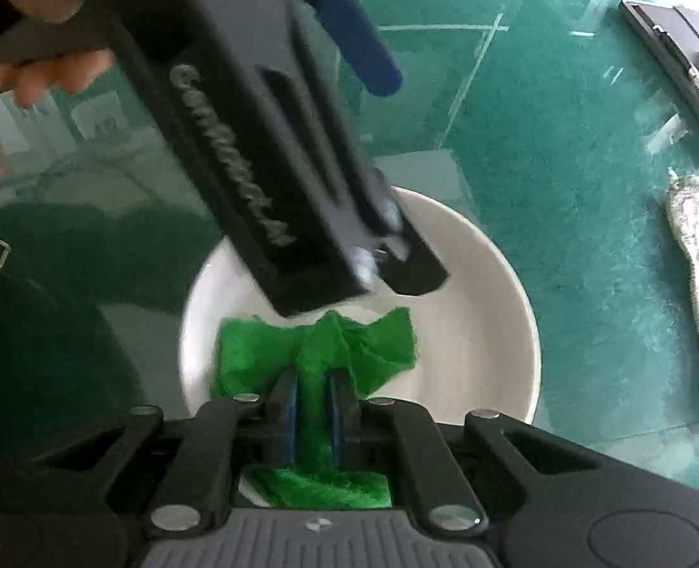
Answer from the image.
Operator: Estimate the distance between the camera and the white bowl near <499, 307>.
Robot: The camera's distance to the white bowl near <499, 307> comes out to 17.5cm.
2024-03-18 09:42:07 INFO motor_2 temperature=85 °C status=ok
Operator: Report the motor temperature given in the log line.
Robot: 85 °C
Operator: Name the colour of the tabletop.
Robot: Dark green or teal
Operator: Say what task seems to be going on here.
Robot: A gripper seems to be picking up a cloth from a bowl or placing it there.
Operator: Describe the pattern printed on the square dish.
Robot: The dish is round rather than square, and it looks plain with no visible pattern.
